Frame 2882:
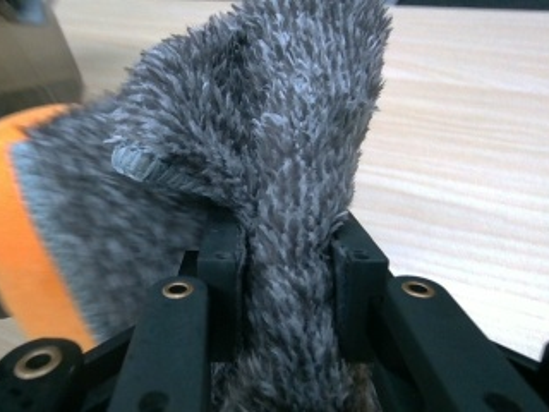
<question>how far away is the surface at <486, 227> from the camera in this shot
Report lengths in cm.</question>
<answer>About 22.2 centimetres</answer>
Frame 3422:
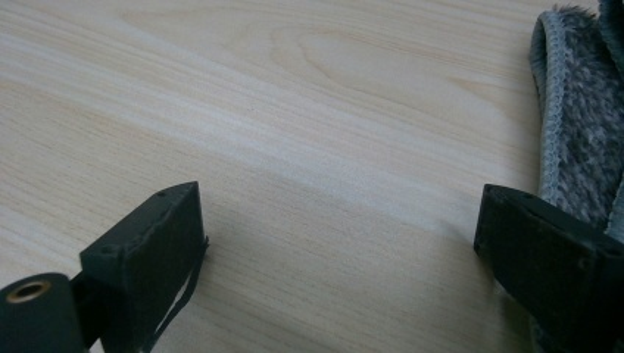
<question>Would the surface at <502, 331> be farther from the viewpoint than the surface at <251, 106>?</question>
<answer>No</answer>
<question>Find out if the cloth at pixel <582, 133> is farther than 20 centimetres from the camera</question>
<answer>No</answer>
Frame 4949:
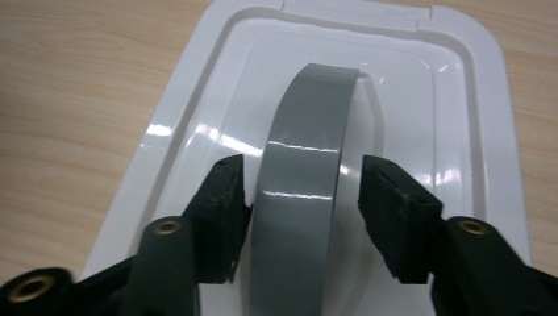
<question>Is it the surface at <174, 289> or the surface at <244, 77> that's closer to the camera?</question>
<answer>The surface at <174, 289></answer>
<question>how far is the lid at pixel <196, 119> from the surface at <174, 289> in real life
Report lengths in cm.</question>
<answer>About 11.8 centimetres</answer>
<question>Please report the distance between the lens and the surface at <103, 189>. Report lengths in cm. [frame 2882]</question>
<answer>About 9.1 centimetres</answer>
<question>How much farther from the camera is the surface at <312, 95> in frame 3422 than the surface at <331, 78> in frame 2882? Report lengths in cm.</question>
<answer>4.4 centimetres</answer>
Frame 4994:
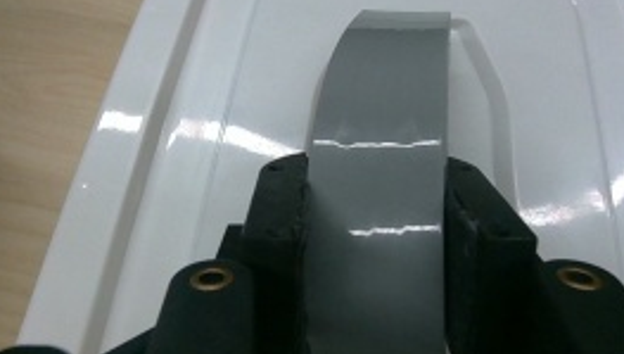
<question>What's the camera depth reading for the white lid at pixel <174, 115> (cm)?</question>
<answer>About 16.0 centimetres</answer>
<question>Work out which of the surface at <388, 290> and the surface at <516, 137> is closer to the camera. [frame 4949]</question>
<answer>The surface at <388, 290></answer>
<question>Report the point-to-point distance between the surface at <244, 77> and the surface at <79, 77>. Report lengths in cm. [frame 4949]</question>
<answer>About 9.9 centimetres</answer>
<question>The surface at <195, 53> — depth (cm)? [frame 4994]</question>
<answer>About 17.1 centimetres</answer>
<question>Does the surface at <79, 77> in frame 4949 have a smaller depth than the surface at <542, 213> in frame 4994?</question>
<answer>No</answer>
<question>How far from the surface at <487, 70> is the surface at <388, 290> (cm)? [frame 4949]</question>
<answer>About 13.5 centimetres</answer>
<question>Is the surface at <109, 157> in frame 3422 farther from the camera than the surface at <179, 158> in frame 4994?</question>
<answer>No</answer>
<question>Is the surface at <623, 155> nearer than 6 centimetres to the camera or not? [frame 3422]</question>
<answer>No</answer>
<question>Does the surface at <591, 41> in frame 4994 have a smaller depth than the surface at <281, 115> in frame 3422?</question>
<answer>No</answer>
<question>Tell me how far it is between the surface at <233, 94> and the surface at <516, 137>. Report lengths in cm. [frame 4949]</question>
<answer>About 15.0 centimetres</answer>
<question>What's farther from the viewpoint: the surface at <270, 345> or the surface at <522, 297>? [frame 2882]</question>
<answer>The surface at <522, 297></answer>
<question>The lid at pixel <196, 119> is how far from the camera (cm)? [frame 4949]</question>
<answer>About 15.5 centimetres</answer>
